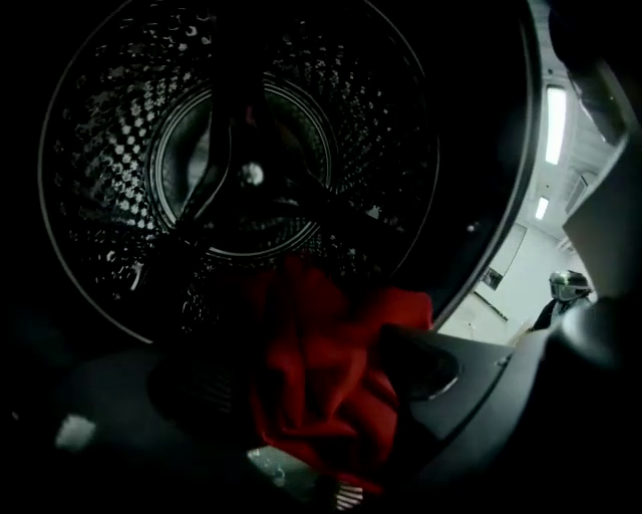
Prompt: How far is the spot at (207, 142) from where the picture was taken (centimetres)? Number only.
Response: 25.1

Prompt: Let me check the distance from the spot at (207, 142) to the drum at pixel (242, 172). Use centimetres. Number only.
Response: 11.8

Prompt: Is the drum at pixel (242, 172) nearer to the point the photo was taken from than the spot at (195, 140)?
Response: No.

